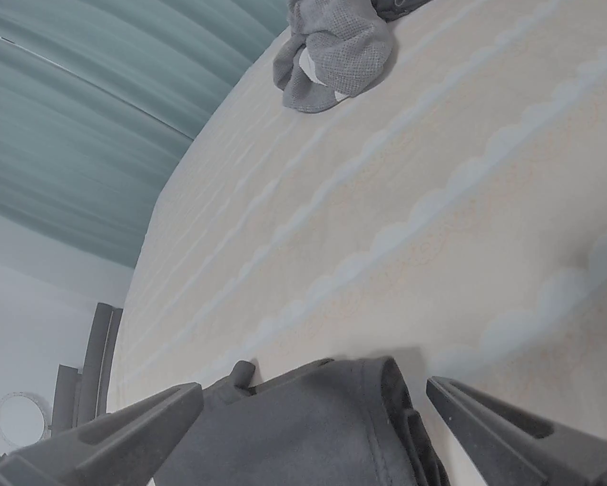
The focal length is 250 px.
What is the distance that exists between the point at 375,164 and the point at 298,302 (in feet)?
0.372

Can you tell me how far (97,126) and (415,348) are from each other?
1935 mm

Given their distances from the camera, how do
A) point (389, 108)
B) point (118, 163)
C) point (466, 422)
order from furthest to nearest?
point (118, 163)
point (389, 108)
point (466, 422)

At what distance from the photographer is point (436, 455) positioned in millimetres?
75

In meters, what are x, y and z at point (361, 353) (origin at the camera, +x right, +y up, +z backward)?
(0.031, -0.059, -0.123)

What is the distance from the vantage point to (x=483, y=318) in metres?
0.088

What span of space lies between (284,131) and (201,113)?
4.448ft

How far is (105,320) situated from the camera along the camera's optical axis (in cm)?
184.9

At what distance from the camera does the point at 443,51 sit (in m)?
0.163

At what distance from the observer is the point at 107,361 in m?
1.669

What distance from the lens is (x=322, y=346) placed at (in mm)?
143

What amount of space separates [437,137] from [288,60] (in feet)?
0.985

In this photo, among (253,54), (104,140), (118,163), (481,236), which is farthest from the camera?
(118,163)

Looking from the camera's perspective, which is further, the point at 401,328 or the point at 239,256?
the point at 239,256

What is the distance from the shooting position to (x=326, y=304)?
154mm

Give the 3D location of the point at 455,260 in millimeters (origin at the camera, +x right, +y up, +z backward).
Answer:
(73, -8, -107)

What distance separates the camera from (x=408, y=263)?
4.92 inches

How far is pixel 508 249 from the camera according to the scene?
90 mm

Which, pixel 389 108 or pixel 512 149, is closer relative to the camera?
pixel 512 149

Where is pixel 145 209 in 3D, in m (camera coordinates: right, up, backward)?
(-1.272, 0.286, -1.796)

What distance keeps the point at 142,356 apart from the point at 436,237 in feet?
1.920

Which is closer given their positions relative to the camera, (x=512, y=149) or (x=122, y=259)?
(x=512, y=149)

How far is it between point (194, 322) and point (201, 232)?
163 millimetres
